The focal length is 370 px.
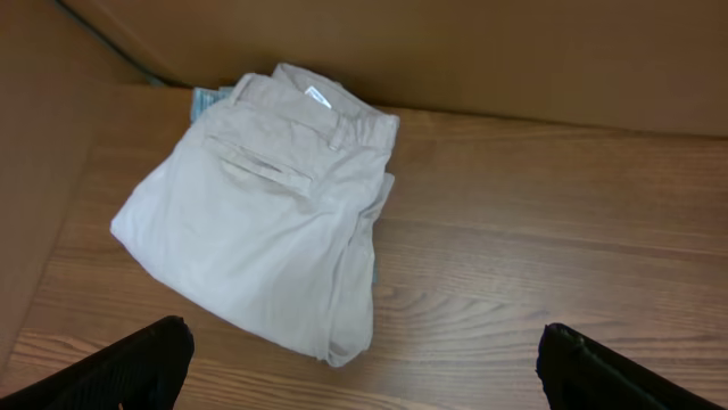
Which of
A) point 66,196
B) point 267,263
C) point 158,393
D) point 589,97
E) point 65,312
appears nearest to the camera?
point 158,393

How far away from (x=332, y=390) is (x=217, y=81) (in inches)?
18.21

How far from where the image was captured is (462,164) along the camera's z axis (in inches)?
19.82

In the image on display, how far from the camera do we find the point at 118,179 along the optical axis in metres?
0.530

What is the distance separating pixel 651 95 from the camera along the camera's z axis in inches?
16.25

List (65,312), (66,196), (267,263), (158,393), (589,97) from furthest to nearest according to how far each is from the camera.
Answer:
(66,196) → (65,312) → (589,97) → (267,263) → (158,393)

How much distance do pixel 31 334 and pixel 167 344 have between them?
0.558 metres

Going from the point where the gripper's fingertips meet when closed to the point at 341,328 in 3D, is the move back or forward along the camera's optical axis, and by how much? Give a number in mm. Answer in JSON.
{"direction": "forward", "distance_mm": 312}

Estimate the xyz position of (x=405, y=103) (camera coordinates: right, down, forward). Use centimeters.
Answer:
(5.7, -14.6, 52.4)

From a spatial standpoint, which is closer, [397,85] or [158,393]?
[158,393]

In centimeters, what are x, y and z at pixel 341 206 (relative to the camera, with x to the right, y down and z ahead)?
(-2.6, 0.1, 41.5)

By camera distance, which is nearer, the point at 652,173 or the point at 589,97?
the point at 589,97

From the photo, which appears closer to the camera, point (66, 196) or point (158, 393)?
point (158, 393)

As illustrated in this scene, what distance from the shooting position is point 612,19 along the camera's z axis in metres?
0.316

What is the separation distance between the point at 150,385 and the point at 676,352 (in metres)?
0.540

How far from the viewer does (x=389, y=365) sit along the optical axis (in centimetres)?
43.3

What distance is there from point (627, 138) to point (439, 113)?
0.840ft

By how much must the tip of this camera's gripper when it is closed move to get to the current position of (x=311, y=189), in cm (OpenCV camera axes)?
(-6.0, -5.2, 32.1)

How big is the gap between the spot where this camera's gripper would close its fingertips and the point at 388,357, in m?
0.371

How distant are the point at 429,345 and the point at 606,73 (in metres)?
0.358

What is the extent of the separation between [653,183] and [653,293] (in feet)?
0.468

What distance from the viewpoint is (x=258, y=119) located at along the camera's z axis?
439 millimetres

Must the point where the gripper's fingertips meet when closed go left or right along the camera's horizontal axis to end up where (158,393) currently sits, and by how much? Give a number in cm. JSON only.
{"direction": "left", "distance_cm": 4.6}

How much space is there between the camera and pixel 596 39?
0.342 meters

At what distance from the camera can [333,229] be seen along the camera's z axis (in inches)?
16.10

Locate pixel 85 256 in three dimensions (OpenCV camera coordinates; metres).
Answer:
(-0.380, 0.069, 0.497)

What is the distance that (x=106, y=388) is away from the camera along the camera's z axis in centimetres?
6.6
